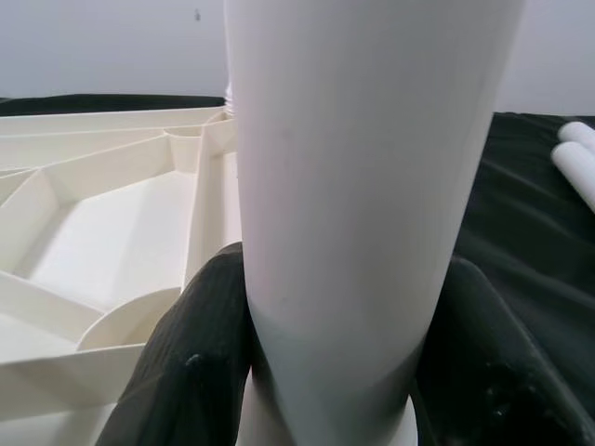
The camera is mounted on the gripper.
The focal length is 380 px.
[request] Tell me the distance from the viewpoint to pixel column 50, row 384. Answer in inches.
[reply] 5.1 in
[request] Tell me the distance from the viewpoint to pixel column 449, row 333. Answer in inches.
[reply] 2.4 in
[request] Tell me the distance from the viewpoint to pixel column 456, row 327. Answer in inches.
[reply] 2.4 in
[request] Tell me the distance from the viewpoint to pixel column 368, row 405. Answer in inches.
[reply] 2.5 in
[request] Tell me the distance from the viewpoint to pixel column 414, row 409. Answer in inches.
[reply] 2.8 in
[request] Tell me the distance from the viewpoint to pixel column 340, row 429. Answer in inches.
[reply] 2.6 in
